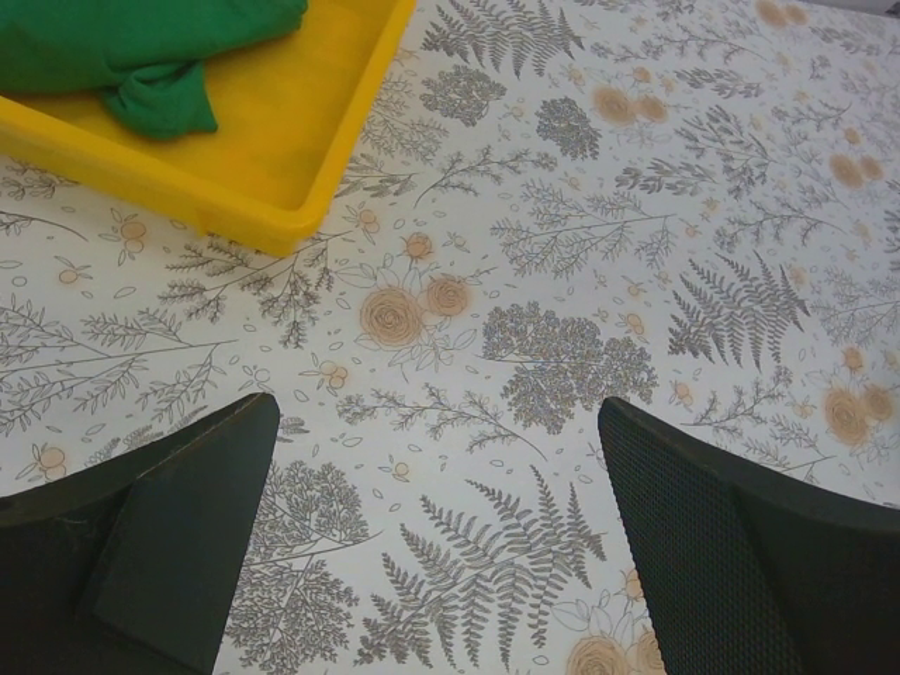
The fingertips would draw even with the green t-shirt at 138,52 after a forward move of 243mm.
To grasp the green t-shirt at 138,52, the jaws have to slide left.
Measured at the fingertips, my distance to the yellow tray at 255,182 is 255mm.
